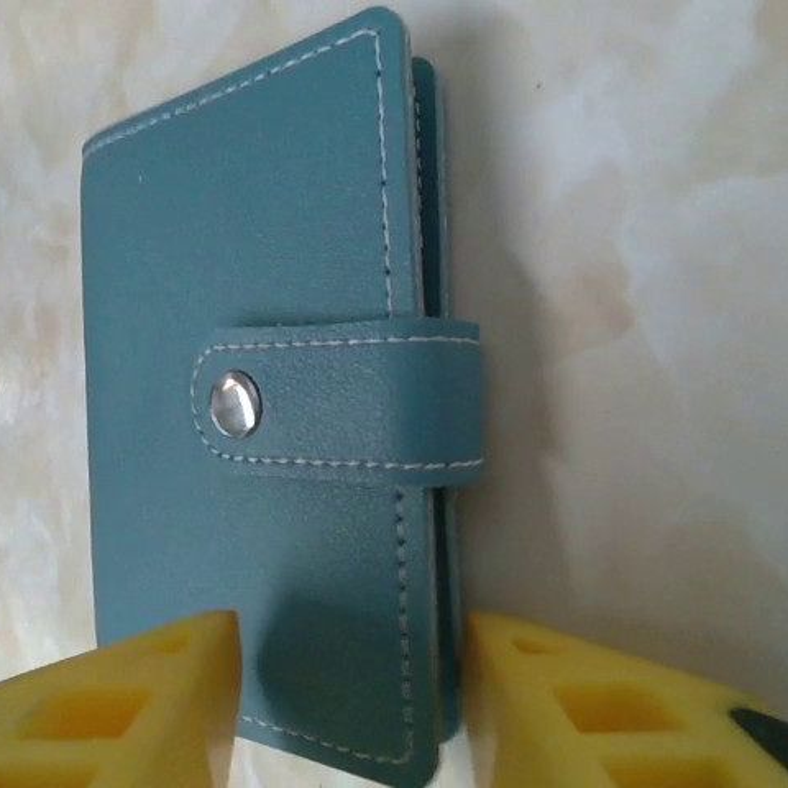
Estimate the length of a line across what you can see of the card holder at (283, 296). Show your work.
Actual size ≈ 10.5 cm
Edges: (273, 55), (297, 754)
Apparent size = √((297 − 273)² + (754 − 55)²) = 699 px
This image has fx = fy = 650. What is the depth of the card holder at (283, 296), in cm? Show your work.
Distance = focal length × actual size / apparent size = 650 × 10.5 / 699 = 9.8 cm
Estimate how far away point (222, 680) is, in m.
0.08
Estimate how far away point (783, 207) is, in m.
0.07
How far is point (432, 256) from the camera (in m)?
0.09
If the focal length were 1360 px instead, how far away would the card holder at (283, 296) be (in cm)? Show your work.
Distance = focal length × actual size / apparent size = 1360 × 10.5 / 699 = 20.4 cm
